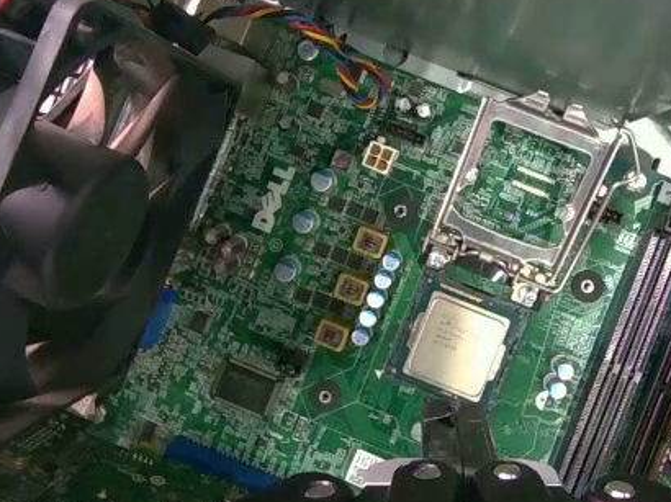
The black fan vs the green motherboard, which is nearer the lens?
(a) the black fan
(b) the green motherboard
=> a
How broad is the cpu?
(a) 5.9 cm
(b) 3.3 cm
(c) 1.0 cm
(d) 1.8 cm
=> b
